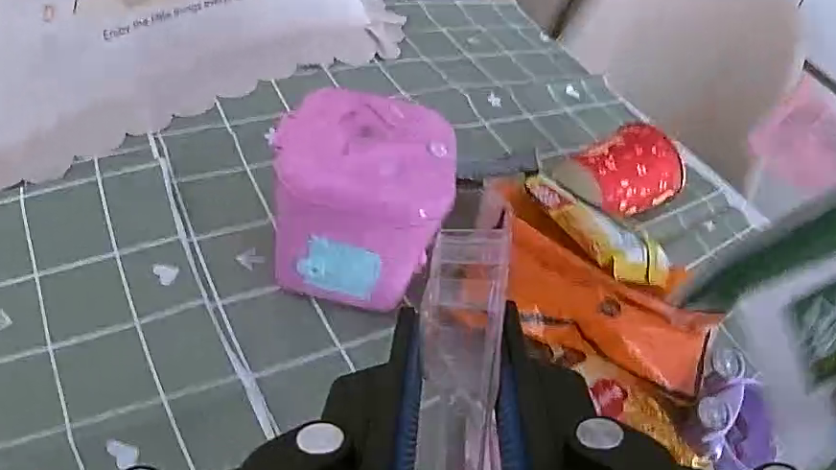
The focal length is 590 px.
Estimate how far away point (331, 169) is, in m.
0.257
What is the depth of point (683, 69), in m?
0.994
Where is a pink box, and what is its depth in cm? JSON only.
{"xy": [362, 167], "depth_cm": 26.2}
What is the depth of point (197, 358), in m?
0.264
